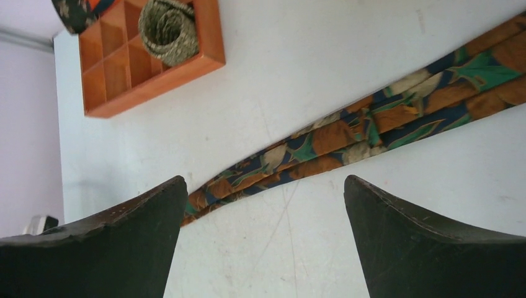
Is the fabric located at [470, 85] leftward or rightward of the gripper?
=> Right
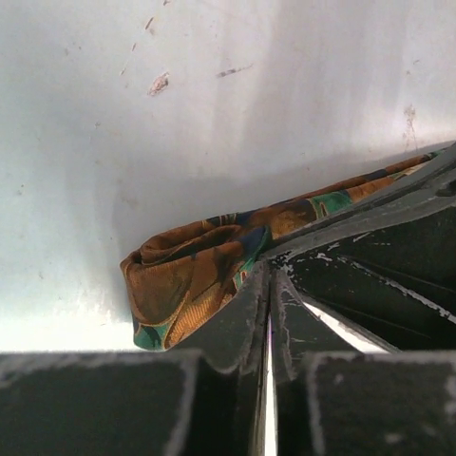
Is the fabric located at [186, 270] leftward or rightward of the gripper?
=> Left
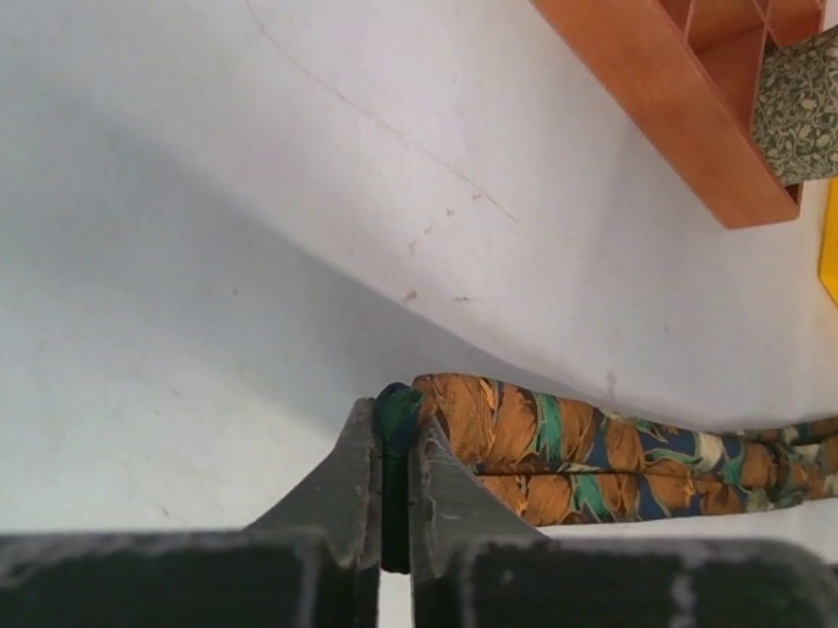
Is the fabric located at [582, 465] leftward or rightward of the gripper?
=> Right
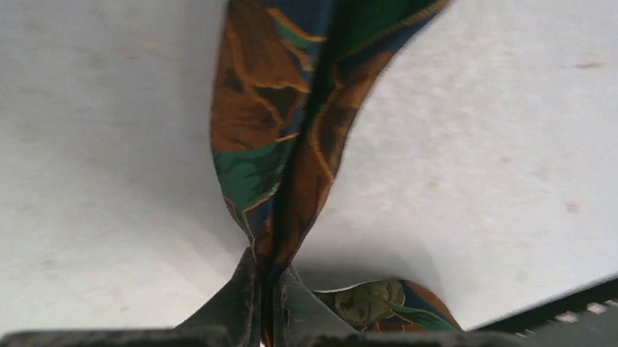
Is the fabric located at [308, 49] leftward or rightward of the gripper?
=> Right
